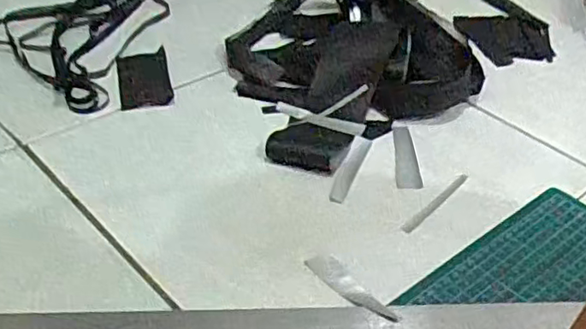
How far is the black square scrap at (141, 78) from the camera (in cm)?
67.3
